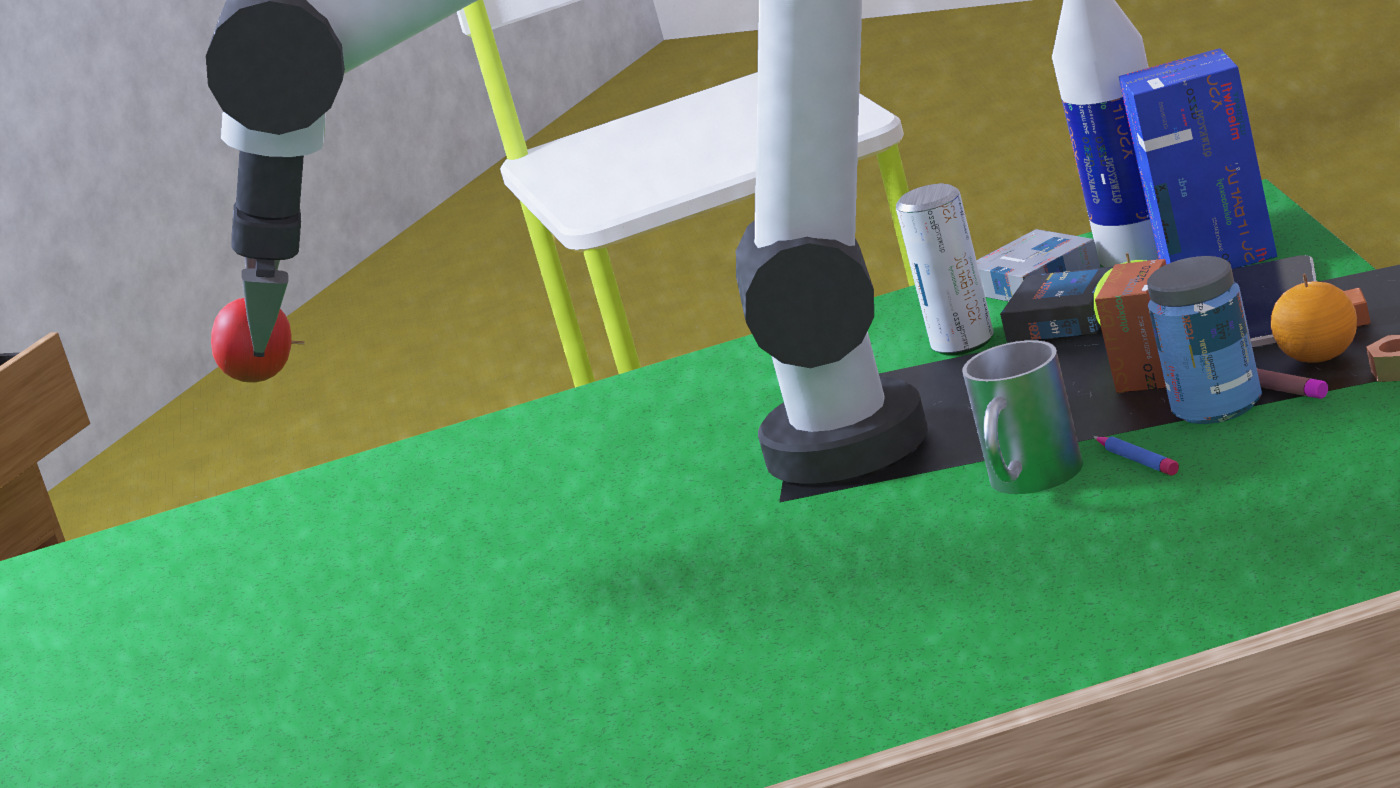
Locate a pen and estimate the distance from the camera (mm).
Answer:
(1139, 455), 2334 mm

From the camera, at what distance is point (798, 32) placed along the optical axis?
2.35 m

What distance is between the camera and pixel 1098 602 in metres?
2.15

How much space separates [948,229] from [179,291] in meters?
2.73

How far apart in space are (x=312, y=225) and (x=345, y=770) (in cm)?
326.8

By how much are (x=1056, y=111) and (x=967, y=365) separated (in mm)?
2991

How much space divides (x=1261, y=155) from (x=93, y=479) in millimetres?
1828

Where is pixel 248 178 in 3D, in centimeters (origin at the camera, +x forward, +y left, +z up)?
(237.9, 33.5, 16.0)

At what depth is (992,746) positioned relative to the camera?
1761 millimetres

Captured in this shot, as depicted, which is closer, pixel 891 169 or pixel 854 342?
pixel 854 342

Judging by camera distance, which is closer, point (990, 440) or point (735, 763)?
point (735, 763)

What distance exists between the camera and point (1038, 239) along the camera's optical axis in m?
2.76

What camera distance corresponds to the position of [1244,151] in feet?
8.58

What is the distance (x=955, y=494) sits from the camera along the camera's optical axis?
2.38 meters

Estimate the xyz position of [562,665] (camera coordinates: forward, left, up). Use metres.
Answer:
(2.280, 0.098, -0.193)

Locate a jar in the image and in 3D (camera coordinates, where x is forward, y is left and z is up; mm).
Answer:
(1203,340), at (2343, -368, 39)

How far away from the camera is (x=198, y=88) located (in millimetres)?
5175

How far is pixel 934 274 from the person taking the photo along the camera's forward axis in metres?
2.60

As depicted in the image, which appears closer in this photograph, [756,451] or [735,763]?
[735,763]
